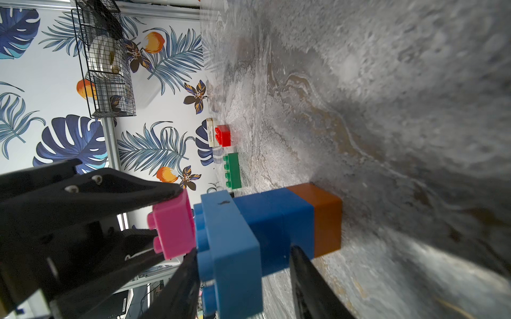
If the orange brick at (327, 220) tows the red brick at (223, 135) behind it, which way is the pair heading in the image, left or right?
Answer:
right
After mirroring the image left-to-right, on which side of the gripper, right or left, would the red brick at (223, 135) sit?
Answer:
right
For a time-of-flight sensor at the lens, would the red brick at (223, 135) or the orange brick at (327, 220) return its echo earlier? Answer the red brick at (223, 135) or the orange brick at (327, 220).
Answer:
the orange brick
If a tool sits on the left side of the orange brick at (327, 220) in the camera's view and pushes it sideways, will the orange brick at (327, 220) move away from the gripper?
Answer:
yes
